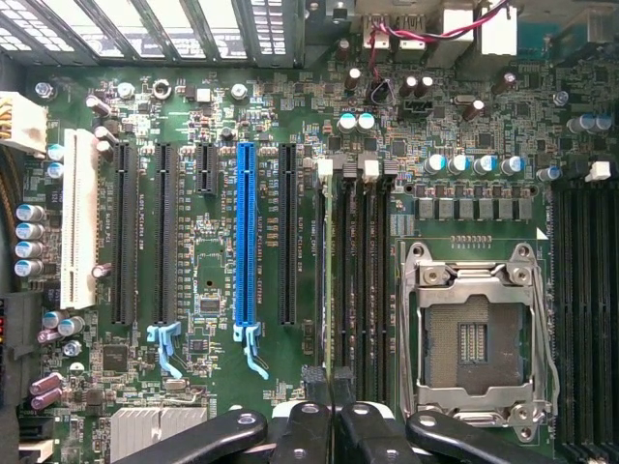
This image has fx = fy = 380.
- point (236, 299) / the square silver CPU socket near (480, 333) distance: 5 in.
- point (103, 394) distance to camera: 8 in.
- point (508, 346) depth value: 8 in.
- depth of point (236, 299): 7 in.
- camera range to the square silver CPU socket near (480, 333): 8 in.
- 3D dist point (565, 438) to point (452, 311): 4 in.
